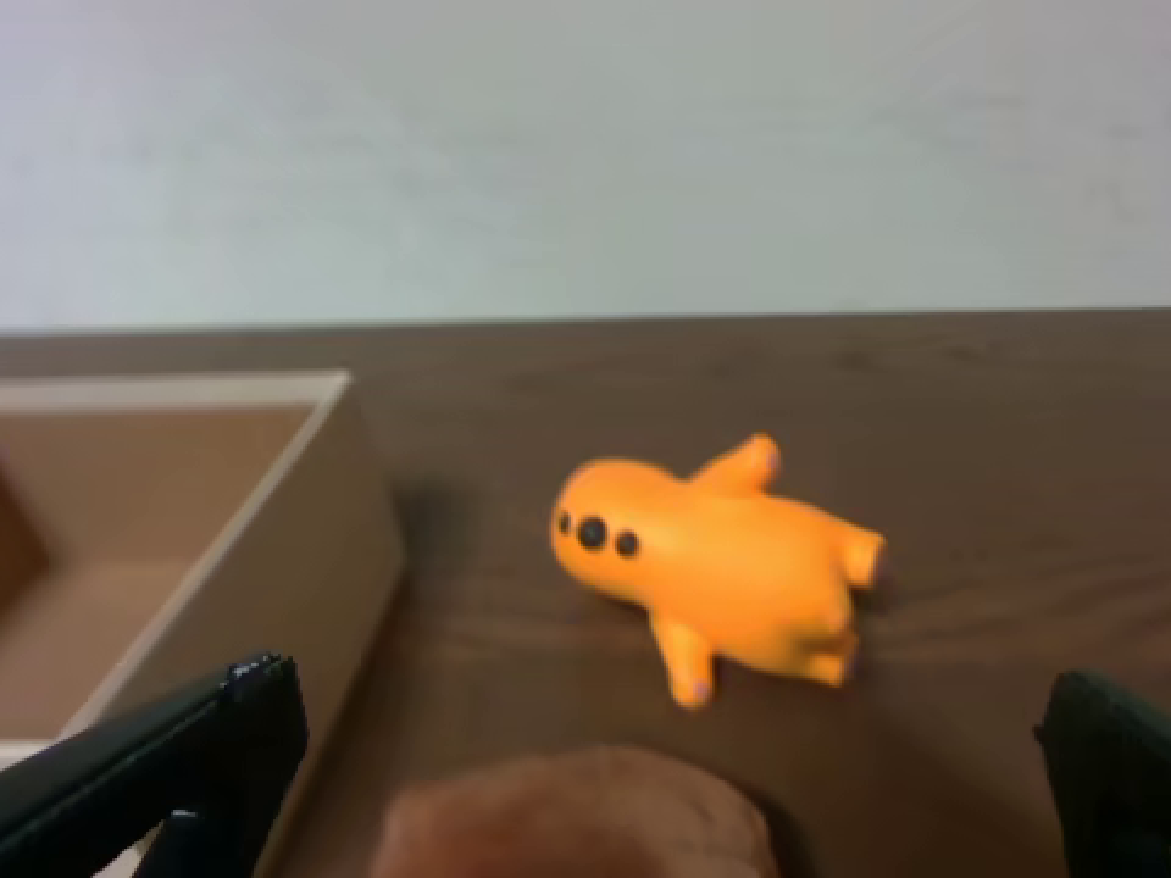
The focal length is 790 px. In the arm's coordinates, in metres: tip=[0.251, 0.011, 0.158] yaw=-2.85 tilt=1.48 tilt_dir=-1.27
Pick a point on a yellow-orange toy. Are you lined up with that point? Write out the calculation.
Yellow-orange toy: pixel (735, 562)
Spot straight below the gripper: below the image
Gap right in the image ≈ 0.012 m
Gap up in the image ≈ 0.163 m
Image right, in the arm's axes = (cos(yaw), sin(yaw)) = (cos(-2.85), sin(-2.85)) = (-0.958, -0.287)
Image up, in the arm's axes = (-sin(yaw), cos(yaw)) = (0.287, -0.958)
Move = gap right × image right + gap up × image up = 0.012 × (-0.958, -0.287) + 0.163 × (0.287, -0.958) = (0.035, -0.160) m
Goal = tip + move = (0.251, 0.011) + (0.035, -0.160) = (0.286, -0.149) m
Distance to move = √(0.035² + (-0.160)²) = 0.164 m
Lined up (within 0.02 m)? 0.164 ≥ 0.02, so no
